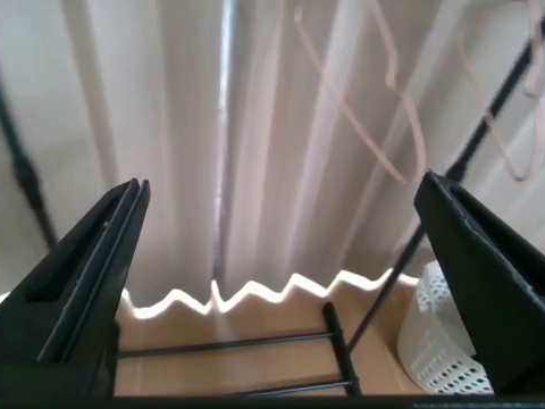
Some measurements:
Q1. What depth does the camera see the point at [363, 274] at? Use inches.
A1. Approx. 57.2 inches.

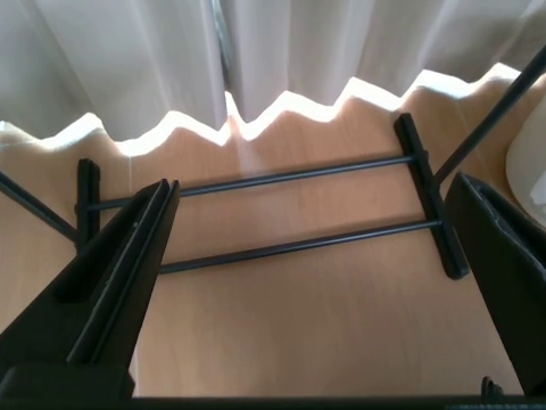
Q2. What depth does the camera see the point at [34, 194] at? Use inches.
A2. Approx. 33.1 inches.

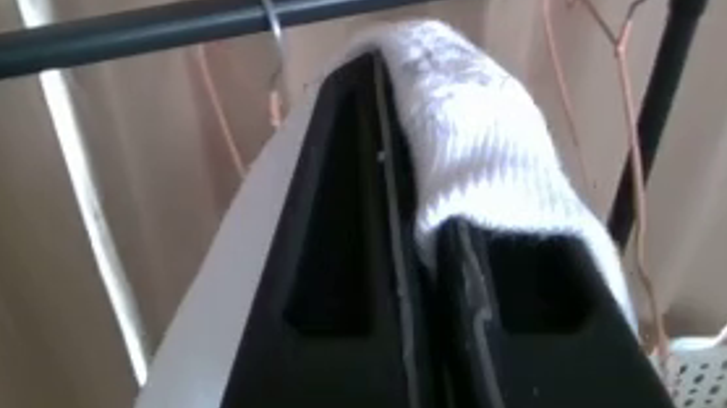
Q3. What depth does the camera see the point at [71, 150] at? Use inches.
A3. Approx. 30.4 inches.

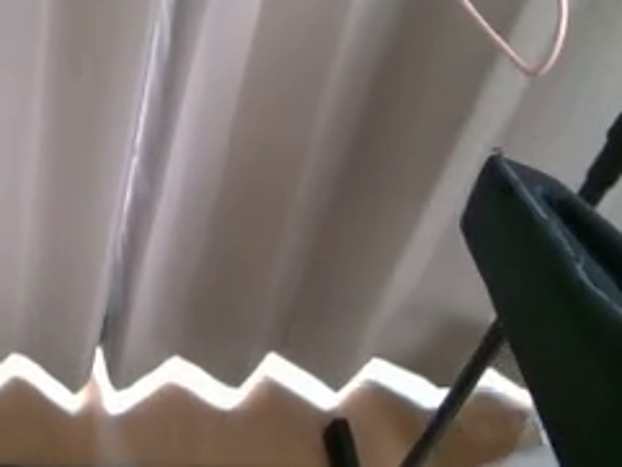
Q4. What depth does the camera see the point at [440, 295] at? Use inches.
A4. Approx. 58.1 inches.

